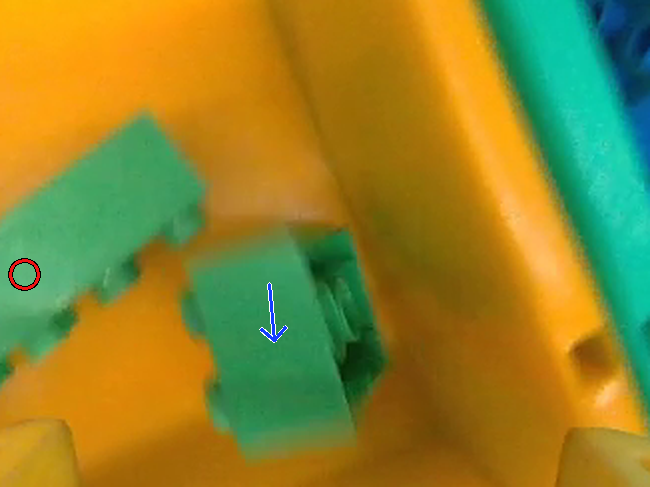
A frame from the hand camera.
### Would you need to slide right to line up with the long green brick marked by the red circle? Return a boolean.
False

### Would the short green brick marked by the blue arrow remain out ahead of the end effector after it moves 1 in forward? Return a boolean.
True

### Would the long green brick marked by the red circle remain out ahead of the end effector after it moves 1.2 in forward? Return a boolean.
True

